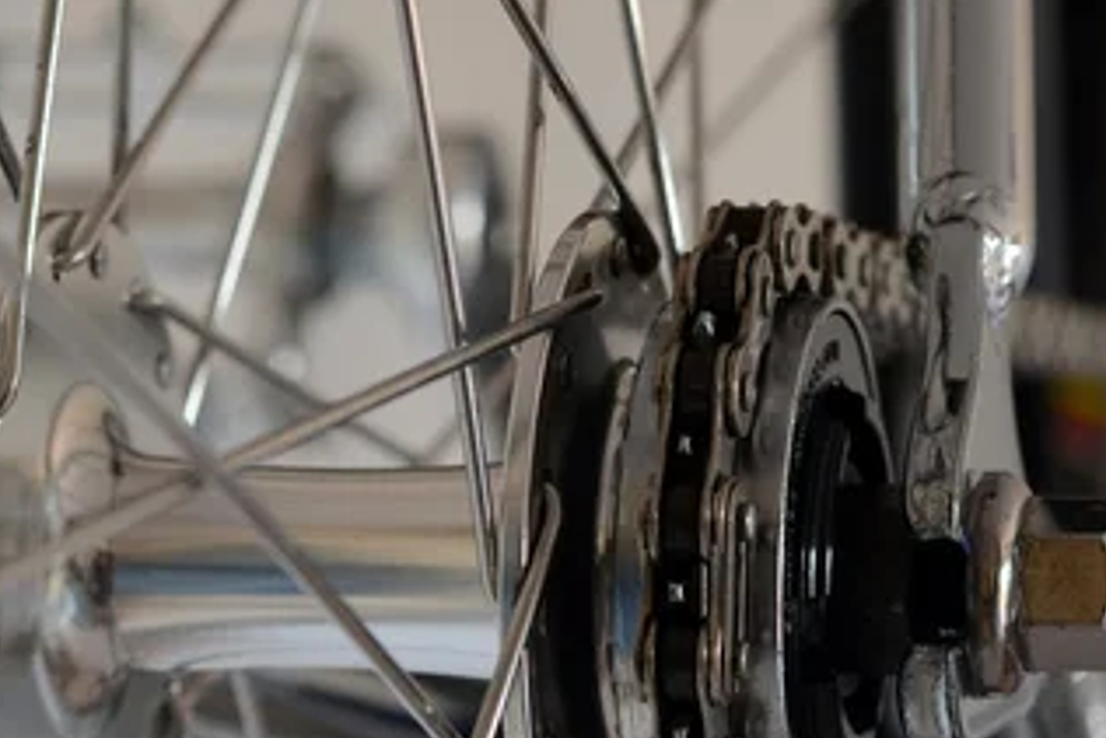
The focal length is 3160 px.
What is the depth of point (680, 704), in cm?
30.9
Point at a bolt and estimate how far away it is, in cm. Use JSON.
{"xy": [1079, 585], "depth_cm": 32.2}
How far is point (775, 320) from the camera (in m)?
0.32
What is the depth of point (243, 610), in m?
0.35
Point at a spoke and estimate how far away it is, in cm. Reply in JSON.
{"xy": [89, 540], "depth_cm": 30.2}
